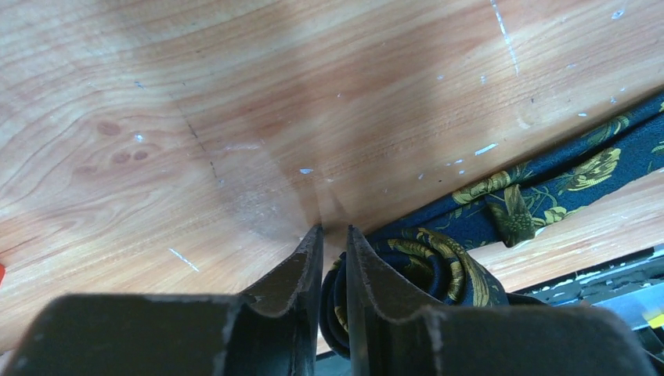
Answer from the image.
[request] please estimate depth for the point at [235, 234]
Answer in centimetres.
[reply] Looking through the camera, the point at [235, 234] is about 13.9 cm away.
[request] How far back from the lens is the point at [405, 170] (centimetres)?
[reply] In this image, the depth of the point at [405, 170] is roughly 13.0 cm.
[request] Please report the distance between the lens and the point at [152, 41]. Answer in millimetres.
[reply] The point at [152, 41] is at a depth of 75 mm.
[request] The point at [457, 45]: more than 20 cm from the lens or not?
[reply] No.
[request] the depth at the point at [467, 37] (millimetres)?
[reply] From the lens, the point at [467, 37] is about 92 mm away.
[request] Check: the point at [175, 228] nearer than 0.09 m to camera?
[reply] No.
